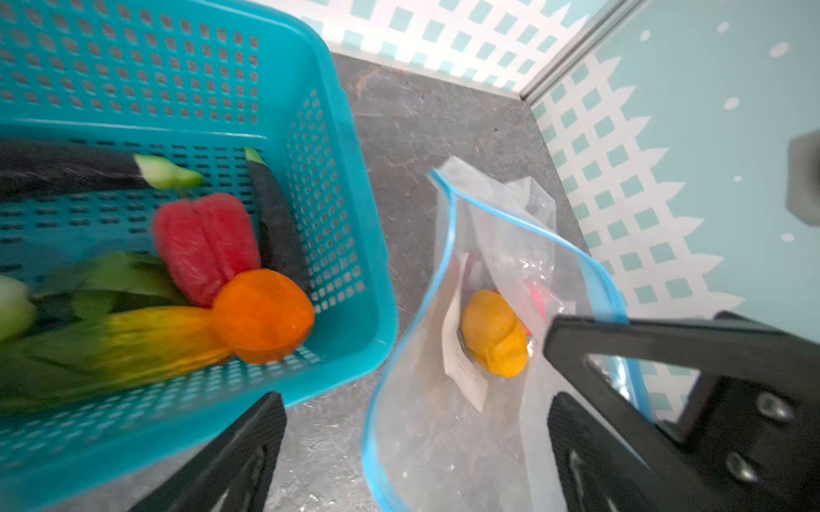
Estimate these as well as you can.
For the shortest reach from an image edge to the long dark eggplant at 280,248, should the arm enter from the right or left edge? left
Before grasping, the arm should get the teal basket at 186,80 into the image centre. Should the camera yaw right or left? left
